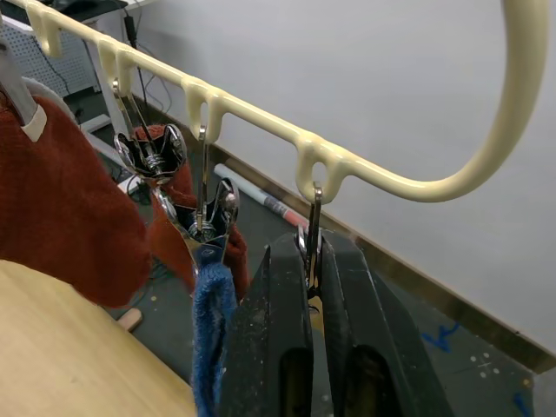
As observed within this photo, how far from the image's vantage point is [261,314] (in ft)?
0.219

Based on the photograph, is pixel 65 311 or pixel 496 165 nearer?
pixel 496 165

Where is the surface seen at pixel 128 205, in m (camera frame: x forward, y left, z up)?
(0.252, 0.112, -0.001)

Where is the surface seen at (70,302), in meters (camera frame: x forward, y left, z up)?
(0.365, 0.226, -0.107)

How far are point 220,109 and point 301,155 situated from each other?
0.034 meters

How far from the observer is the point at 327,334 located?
70mm

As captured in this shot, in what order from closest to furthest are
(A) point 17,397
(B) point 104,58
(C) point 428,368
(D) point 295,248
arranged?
(C) point 428,368 < (D) point 295,248 < (B) point 104,58 < (A) point 17,397

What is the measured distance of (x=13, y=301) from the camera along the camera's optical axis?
0.357 meters

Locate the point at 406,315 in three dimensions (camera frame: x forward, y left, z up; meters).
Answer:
(0.068, -0.026, -0.023)

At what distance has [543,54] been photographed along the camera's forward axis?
0.065m

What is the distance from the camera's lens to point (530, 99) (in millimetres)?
69

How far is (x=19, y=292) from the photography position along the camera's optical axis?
0.364 metres

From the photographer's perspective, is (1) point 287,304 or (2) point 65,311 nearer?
(1) point 287,304

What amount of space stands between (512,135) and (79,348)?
1.299ft

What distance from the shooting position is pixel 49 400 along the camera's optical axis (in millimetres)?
303

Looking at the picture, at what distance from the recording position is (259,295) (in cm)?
7.1

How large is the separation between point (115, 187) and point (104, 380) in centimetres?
20.3

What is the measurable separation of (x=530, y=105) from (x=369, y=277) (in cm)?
4.9

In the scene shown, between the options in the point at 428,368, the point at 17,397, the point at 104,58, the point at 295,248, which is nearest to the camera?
the point at 428,368

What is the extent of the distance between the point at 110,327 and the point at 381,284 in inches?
14.16

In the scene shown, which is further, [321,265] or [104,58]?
[104,58]

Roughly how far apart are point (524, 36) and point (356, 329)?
0.209 feet

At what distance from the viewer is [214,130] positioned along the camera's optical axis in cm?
11.7
